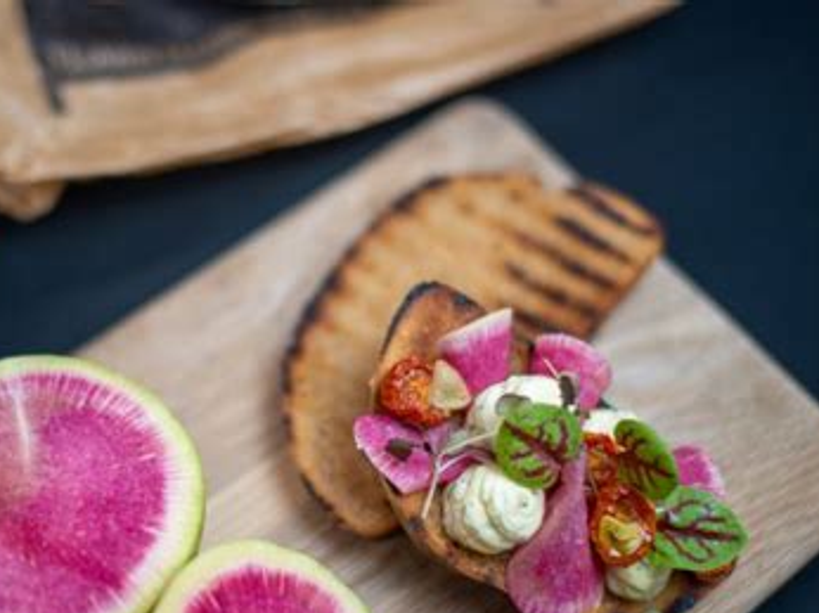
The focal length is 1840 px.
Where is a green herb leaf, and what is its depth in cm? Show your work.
Position in the image: (697, 531)
Opposite edges: (659, 526), (746, 538)
Size in the image = √((746 - 659)² + (538 - 526)²) = 88 px
Physical size ≈ 2.4 cm
Depth = focal length × physical size / size in the image = 1840 × 2.4 / 88 = 50.2 cm
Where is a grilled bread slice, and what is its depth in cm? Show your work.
Position in the image: (474, 259)
Opposite edges: (289, 424), (602, 188)
Size in the image = √((602 - 289)² + (424 - 188)²) = 392 px
Physical size ≈ 12.5 cm
Depth = focal length × physical size / size in the image = 1840 × 12.5 / 392 = 58.7 cm
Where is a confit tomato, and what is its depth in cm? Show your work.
Position in the image: (621, 524)
Opposite edges: (616, 484), (626, 566)
Size in the image = √((626 - 616)² + (566 - 484)²) = 83 px
Physical size ≈ 2.3 cm
Depth = focal length × physical size / size in the image = 1840 × 2.3 / 83 = 51.0 cm
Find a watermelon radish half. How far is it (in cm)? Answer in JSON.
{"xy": [34, 517], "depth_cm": 47.6}
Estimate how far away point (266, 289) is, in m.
0.589
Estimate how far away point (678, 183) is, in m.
0.647
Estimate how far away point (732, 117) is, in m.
0.663
